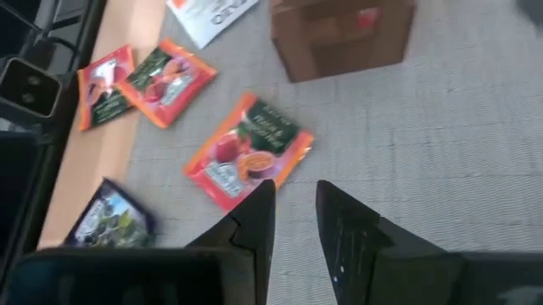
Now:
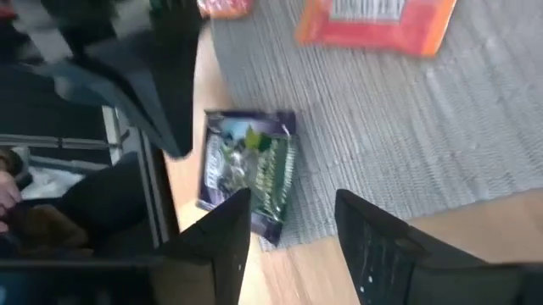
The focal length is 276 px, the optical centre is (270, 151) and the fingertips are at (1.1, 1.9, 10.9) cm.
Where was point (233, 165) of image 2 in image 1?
[102, 233]
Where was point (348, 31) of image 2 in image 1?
[210, 187]
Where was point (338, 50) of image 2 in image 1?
[203, 193]
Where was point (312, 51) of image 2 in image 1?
[189, 184]
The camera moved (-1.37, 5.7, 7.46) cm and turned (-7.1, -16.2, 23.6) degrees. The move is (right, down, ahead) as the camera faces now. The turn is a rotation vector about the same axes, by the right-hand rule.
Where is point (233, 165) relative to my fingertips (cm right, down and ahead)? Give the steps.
In image 1: (102, 233)
Lens distortion: small
Without the rotation = (102, 233) rotated by (7.1, 16.2, -23.6) degrees = (230, 229)
Parallax in y = 229 − 165 = 64 px
Pixels from centre = 229 − 151 = 78 px
Depth = (focal length × move down − pixels from centre × move ahead) ÷ parallax = (276 × 5.7 − 78 × 7.46) ÷ 64 = (1573.2 − 581.88) ÷ 64 = 991.32 ÷ 64 = 15.5 cm
Right of the camera = (x − centre x) × depth ÷ focal length = (233 − 270) × 15.5 ÷ 276 = -2.1 cm
Down from the camera = (y − centre y) × depth ÷ focal length = (165 − 151) × 15.5 ÷ 276 = 0.8 cm
Offset = (right, down, depth) − fingertips = (-2.1, 0.8, 15.5) − (1.1, 1.9, 10.9) = (-3.2, -1.1, 4.6) cm
Between the fingers? no
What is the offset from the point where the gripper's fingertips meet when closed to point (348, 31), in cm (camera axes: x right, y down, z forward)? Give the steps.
In image 1: (210, 187)
Lens distortion: small
Without the rotation = (210, 187) rotated by (7.1, 16.2, -23.6) degrees = (299, 158)
Parallax in y = 158 − 31 = 127 px
Pixels from centre = 158 − 151 = 7 px
Depth = (focal length × move down − pixels from centre × move ahead) ÷ parallax = (276 × 5.7 − 7 × 7.46) ÷ 127 = (1573.2 − 52.22) ÷ 127 = 1520.98 ÷ 127 = 12.0 cm
Right of the camera = (x − centre x) × depth ÷ focal length = (348 − 270) × 12.0 ÷ 276 = 3.4 cm
Down from the camera = (y − centre y) × depth ÷ focal length = (31 − 151) × 12.0 ÷ 276 = -5.2 cm
Offset = (right, down, depth) − fingertips = (3.4, -5.2, 12.0) − (1.1, 1.9, 10.9) = (2.3, -7.1, 1.1) cm
Between the fingers? no
